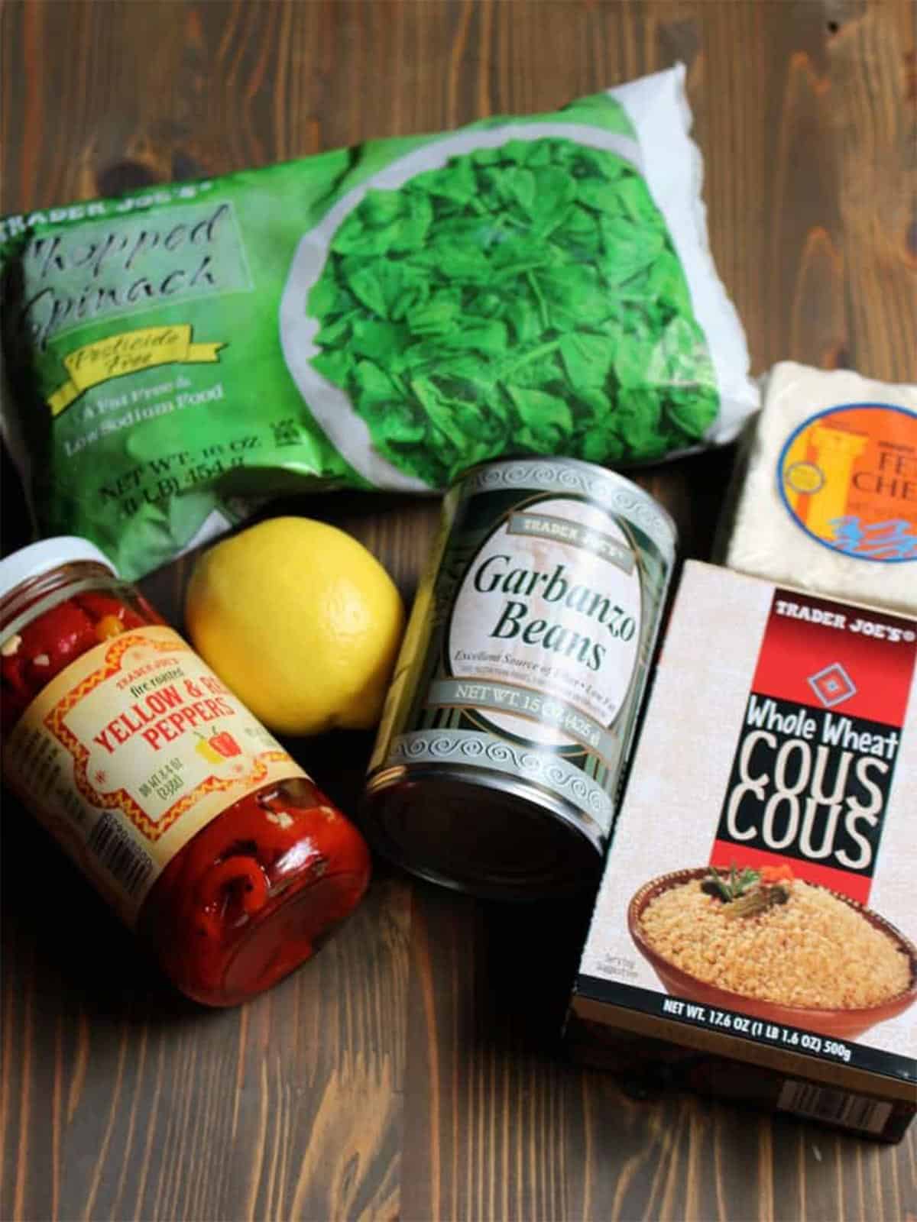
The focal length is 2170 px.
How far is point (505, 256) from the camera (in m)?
0.709
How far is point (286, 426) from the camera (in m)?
0.697
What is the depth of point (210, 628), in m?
0.660
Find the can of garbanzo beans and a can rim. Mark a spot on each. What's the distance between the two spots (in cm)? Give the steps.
Can of garbanzo beans: pixel (521, 678), depth ≈ 62.3 cm
Can rim: pixel (474, 781), depth ≈ 61.3 cm
Difference across the image ≈ 3.2 cm
Depth difference = 62.3 - 61.3 = 1.0 cm
Total distance = √(difference across the image² + depth difference²) = √(3.2² + 1.0²) = 3.4 cm
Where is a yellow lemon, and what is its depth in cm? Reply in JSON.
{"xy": [297, 623], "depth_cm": 64.6}
